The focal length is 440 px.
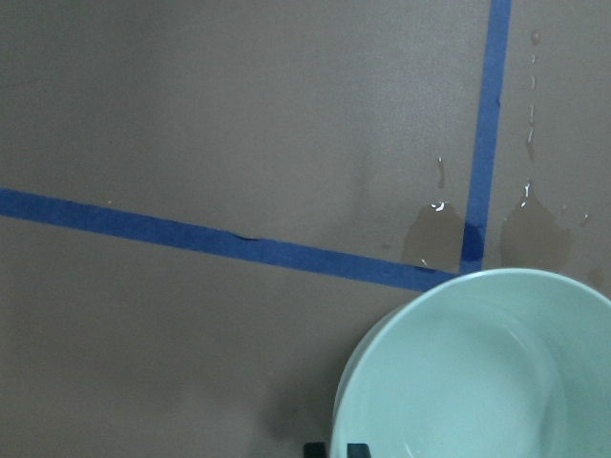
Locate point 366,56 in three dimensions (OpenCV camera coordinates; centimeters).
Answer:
(2.6, -7.4, 18.8)

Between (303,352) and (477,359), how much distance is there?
2.84 inches

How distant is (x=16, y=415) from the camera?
15.9 cm

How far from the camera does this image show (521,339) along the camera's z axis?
0.592 feet

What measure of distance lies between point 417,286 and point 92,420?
135 millimetres

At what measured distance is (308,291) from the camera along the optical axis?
17.7 cm

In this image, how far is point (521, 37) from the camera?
0.653 ft

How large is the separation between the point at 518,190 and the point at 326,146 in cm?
8.7

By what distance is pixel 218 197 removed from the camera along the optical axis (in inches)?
6.90

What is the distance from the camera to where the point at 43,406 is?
6.33 inches

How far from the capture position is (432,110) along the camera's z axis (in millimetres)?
191

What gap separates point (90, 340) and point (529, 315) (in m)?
0.167

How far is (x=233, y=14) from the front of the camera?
0.595 ft

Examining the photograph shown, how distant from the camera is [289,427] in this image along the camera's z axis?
17.3 centimetres

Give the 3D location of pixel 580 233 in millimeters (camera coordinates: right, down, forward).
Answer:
(122, 1, 197)

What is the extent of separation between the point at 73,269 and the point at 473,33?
193 millimetres

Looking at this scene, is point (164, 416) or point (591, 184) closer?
point (164, 416)

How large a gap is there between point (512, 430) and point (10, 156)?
22.5 cm

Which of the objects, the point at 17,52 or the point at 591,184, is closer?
the point at 17,52

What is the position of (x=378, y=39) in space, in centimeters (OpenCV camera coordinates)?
(3.1, -8.2, 18.9)
